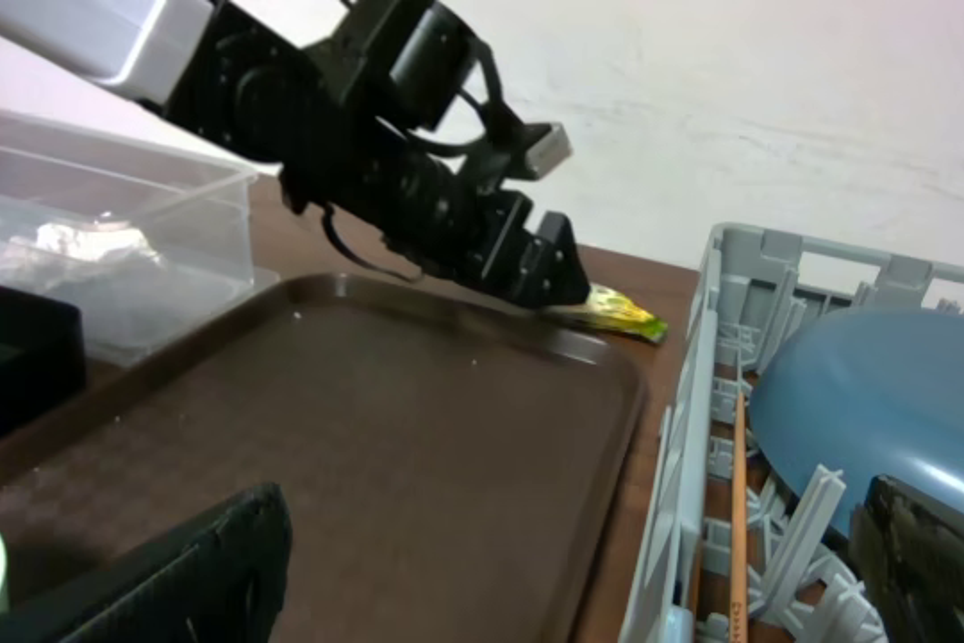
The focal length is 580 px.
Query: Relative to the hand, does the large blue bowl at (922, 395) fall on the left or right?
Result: Easy: right.
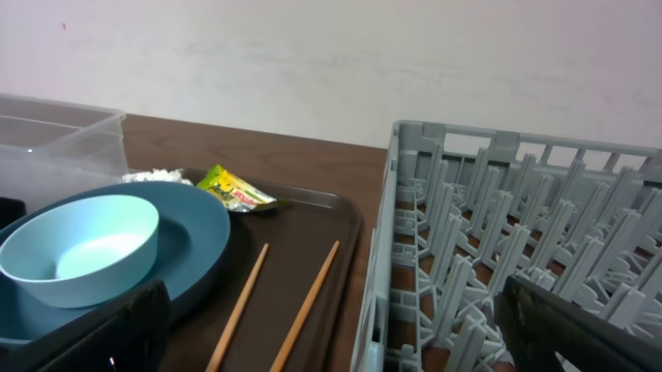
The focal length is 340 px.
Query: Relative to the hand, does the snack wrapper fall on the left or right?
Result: Easy: left.
